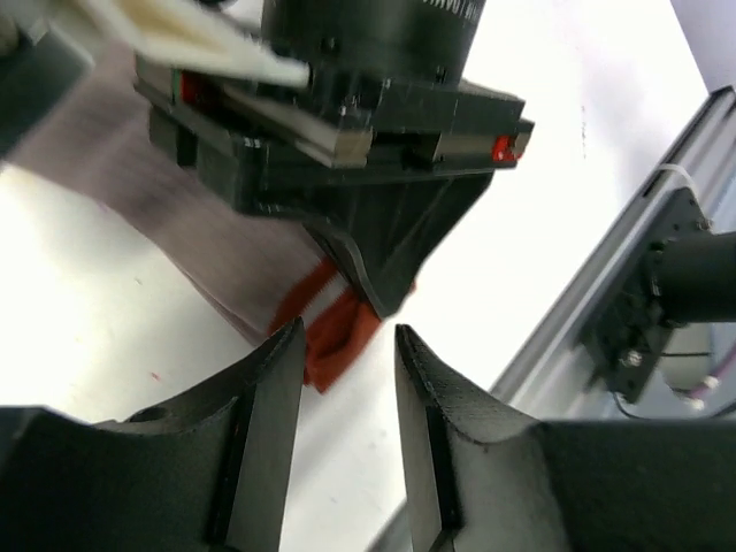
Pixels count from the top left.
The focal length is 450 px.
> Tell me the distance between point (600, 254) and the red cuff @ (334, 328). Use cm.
Around 23.1 cm.
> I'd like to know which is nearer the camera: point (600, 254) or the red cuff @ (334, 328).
The red cuff @ (334, 328), I think.
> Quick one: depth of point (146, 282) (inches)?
6.7 in from the camera.
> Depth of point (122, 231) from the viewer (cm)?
That's 16.9 cm.
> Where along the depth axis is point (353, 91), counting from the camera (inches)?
That's 3.3 in.
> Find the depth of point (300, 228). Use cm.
20.0 cm or so.
